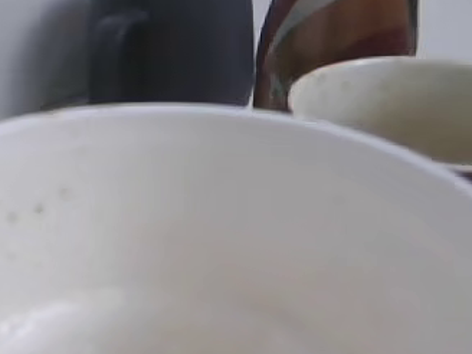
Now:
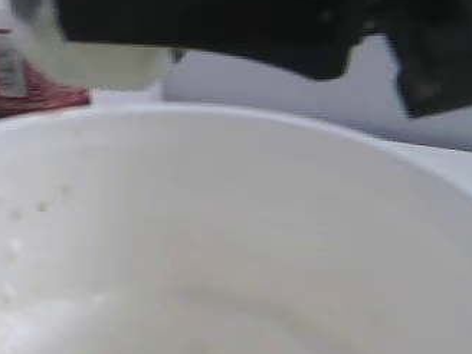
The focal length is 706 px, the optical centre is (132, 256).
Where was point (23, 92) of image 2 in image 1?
out of view
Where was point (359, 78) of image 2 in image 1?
out of view
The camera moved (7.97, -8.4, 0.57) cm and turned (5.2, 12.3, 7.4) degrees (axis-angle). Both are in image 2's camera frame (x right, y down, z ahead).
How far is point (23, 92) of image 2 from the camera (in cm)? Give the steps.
In image 1: out of view, so can't triangulate
Estimated depth ~ 38.0 cm
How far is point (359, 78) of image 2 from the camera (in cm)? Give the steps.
In image 1: out of view, so can't triangulate
Estimated depth ~ 65.7 cm
